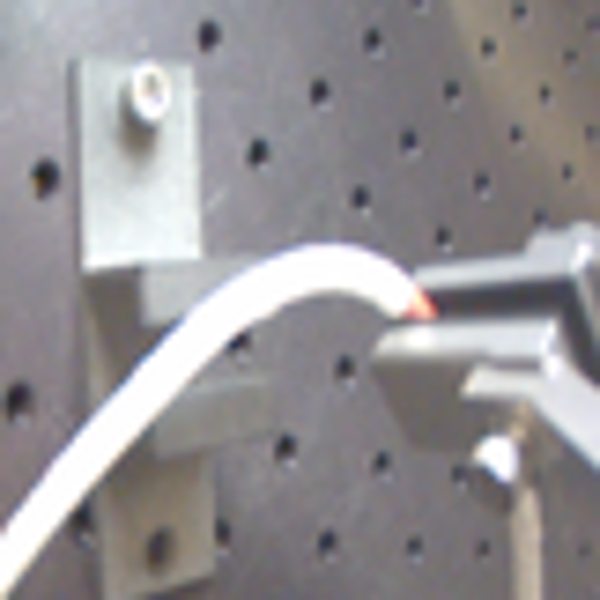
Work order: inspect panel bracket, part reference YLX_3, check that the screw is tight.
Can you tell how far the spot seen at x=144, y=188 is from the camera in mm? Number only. 160
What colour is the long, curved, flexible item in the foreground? White
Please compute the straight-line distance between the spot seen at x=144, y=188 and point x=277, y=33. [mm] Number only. 50
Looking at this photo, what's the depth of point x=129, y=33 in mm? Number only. 161
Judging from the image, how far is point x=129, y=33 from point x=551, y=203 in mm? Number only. 165
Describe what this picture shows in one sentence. A white cable with a reddish tip arches across a dark perforated panel, with a metal bracket on the left and grey gripper-like parts on the right.
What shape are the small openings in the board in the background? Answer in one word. Round
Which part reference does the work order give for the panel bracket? The part reference given is YLX_3.
